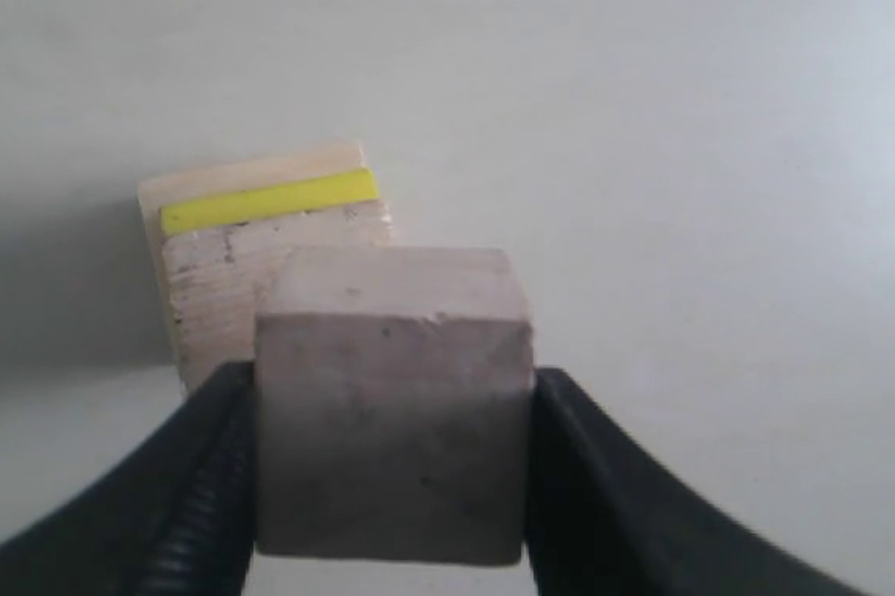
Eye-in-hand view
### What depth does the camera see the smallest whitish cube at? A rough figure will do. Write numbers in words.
ten centimetres

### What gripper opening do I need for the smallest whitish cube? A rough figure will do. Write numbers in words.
four centimetres

